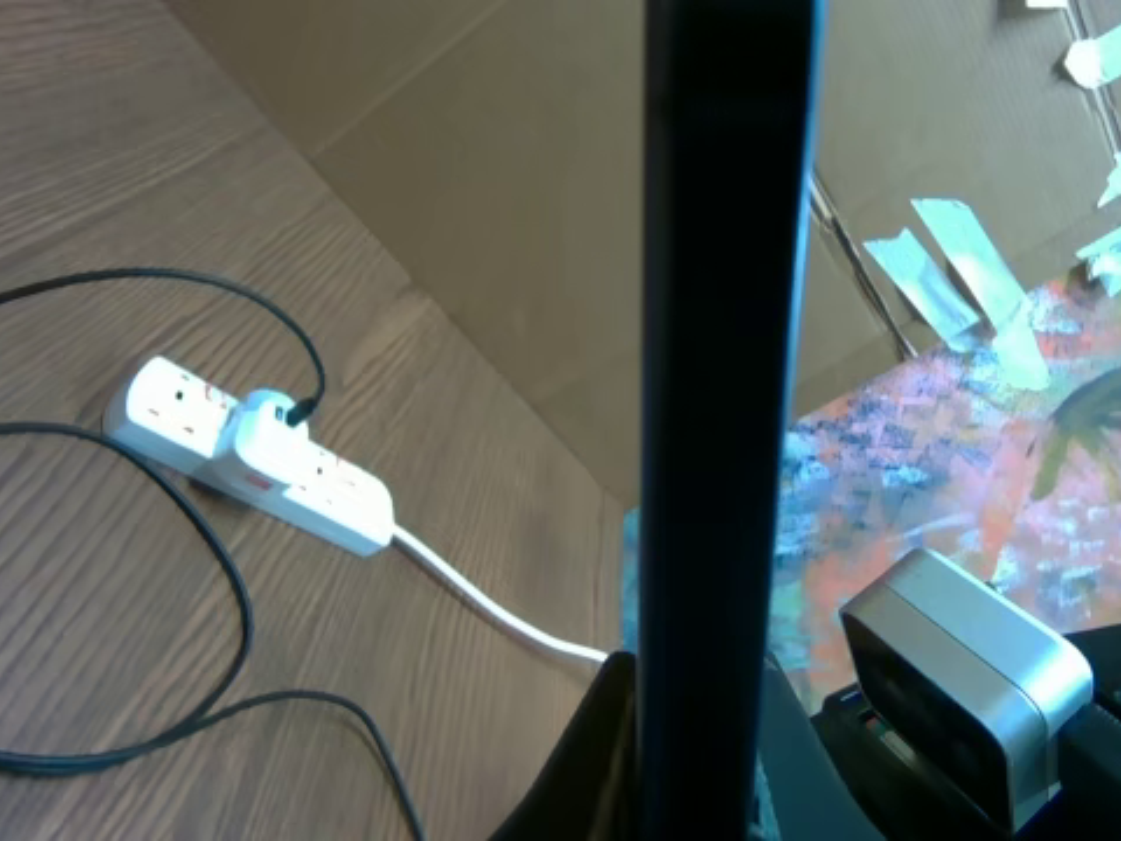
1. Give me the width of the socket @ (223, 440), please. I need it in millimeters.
Just about 74 millimeters.
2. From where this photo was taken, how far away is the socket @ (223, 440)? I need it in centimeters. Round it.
Roughly 48 centimeters from the viewpoint.
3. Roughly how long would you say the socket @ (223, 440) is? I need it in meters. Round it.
close to 0.20 meters
